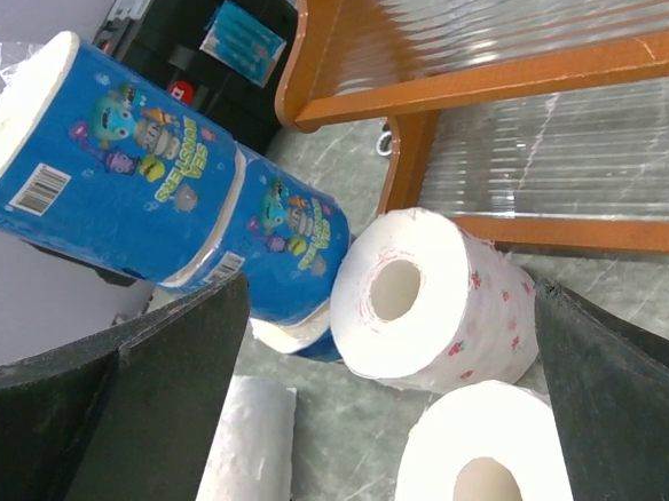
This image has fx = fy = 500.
1. So that the arms' paths don't cross, which object should the left-hand arm in the image handle, the blue roll at x=102, y=172 or the plain white roll at x=432, y=297? Format: JSON
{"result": "the blue roll"}
2. When the wrist drifts left in the image from above the plain white roll at x=432, y=297, is it going away from or toward the blue roll at x=102, y=172? Format: JSON
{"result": "toward"}
3. If this picture were rotated 90 degrees counterclockwise, which of the plain white roll at x=432, y=297 or the blue roll at x=102, y=172 would be further left? Format: JSON
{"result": "the blue roll"}
